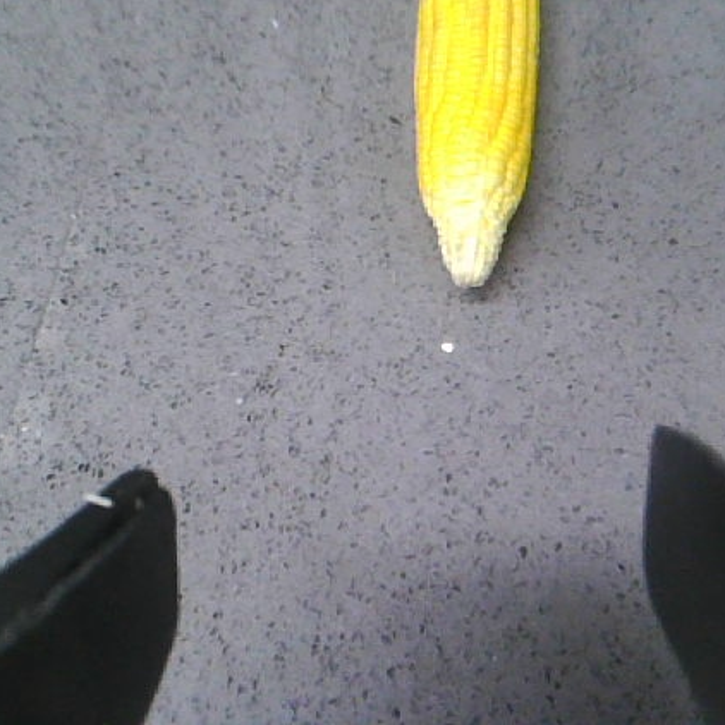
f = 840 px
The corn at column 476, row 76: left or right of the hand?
right
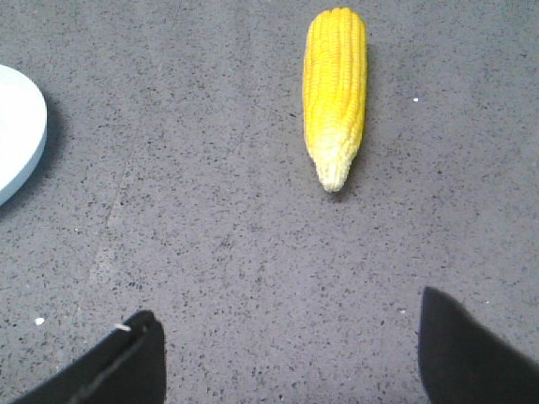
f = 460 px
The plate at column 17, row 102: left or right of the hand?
left
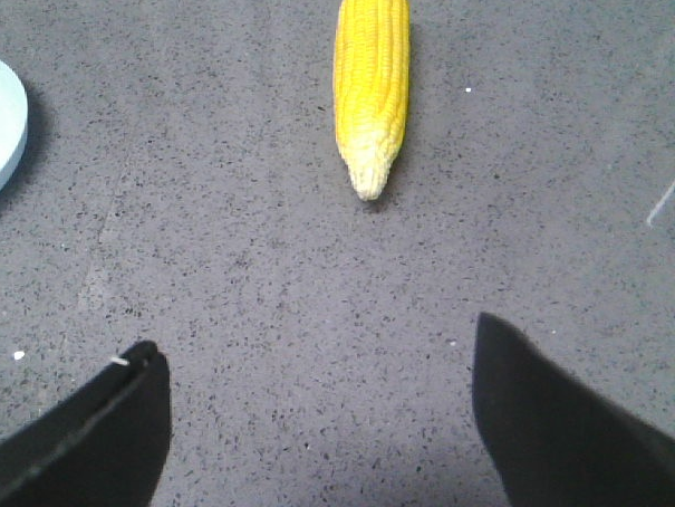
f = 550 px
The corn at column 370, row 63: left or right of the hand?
right
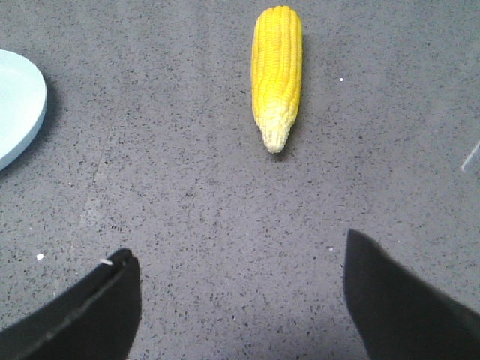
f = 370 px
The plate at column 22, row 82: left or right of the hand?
left
